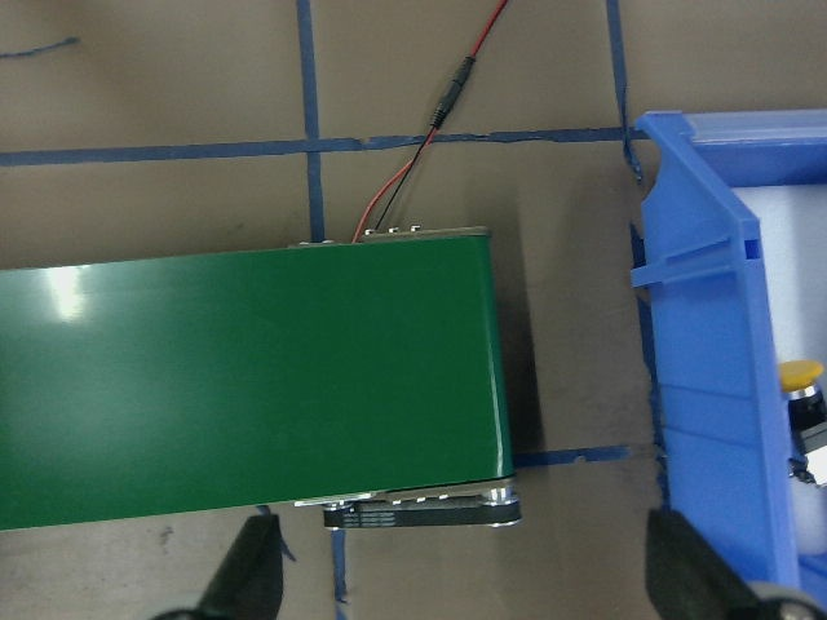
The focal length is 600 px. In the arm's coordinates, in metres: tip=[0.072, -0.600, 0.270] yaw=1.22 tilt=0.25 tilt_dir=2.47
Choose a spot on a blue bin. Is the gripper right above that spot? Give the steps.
Blue bin: pixel (702, 274)
Spot straight below the gripper: (411, 449)
Error right in the picture ≈ 0.170 m
Error up in the picture ≈ 0.100 m
Picture right, in the arm's axes = (cos(yaw), sin(yaw)) = (cos(1.22), sin(1.22)) = (0.344, 0.939)
Picture up, in the arm's axes = (-sin(yaw), cos(yaw)) = (-0.939, 0.344)
Move = error right × picture right + error up × picture up = 0.170 × (0.344, 0.939) + 0.100 × (-0.939, 0.344) = (-0.035, 0.194) m
New position = tip + move = (0.072, -0.600) + (-0.035, 0.194) = (0.037, -0.406) m
Length of the move = √((-0.035)² + 0.194²) = 0.197 m
Lined up (within 0.02 m)? 0.197 ≥ 0.02, so no
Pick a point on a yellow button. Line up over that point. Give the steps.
Yellow button: pixel (799, 373)
Spot straight below the gripper: (411, 449)
Error right in the picture ≈ 0.258 m
Error up in the picture ≈ 0.041 m
Picture right, in the arm's axes = (cos(yaw), sin(yaw)) = (cos(1.22), sin(1.22)) = (0.344, 0.939)
Picture up, in the arm's axes = (-sin(yaw), cos(yaw)) = (-0.939, 0.344)
Move = error right × picture right + error up × picture up = 0.258 × (0.344, 0.939) + 0.041 × (-0.939, 0.344) = (0.050, 0.256) m
New position = tip + move = (0.072, -0.600) + (0.050, 0.256) = (0.122, -0.344) m
Length of the move = √(0.050² + 0.256²) = 0.261 m
Lined up before the move (within 0.02 m)? 0.261 ≥ 0.02, so no
